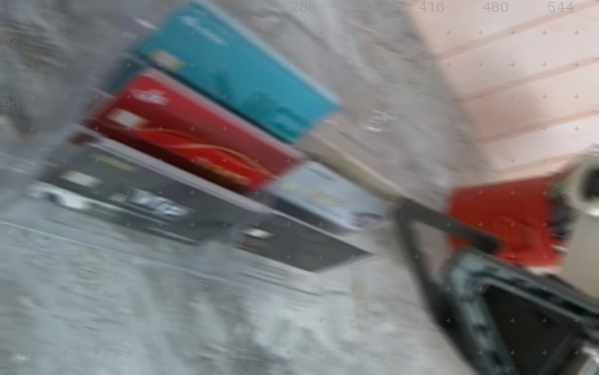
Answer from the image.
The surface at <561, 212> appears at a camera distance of 40.8 cm.
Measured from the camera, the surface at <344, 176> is 27.5 cm away.
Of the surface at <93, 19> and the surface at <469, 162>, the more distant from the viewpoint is the surface at <469, 162>.
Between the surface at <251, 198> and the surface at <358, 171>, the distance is 6.2 cm.
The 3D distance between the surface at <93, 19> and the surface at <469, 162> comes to 43.5 cm.
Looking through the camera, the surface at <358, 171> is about 28.0 cm away.
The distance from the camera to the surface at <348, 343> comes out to 37.6 cm.
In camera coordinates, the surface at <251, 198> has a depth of 27.0 cm.
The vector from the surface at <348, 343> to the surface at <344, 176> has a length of 15.6 cm.
